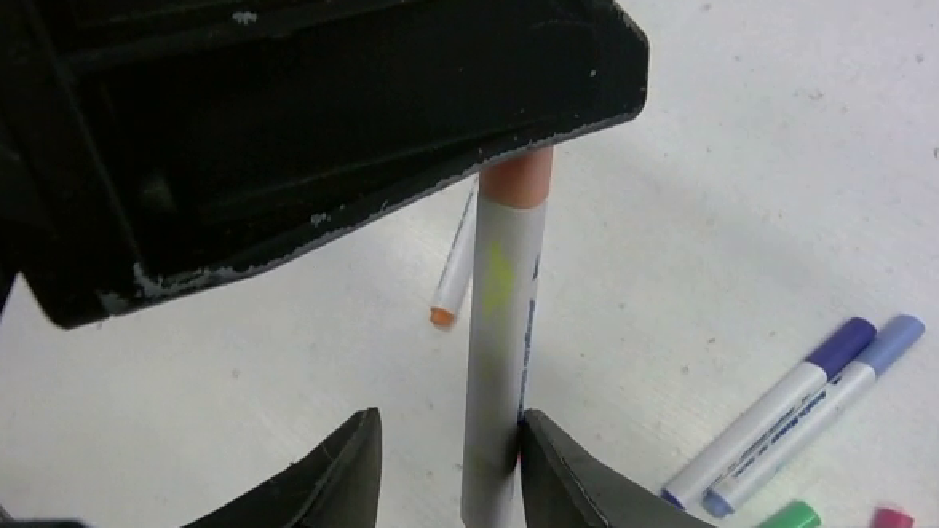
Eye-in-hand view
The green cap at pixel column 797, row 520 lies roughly 19.7 cm from the fingertips.
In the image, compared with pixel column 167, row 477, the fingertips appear higher.
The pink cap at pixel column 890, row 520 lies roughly 22.3 cm from the fingertips.
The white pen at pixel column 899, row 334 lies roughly 23.2 cm from the fingertips.
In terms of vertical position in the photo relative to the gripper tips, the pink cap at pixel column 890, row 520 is further down.
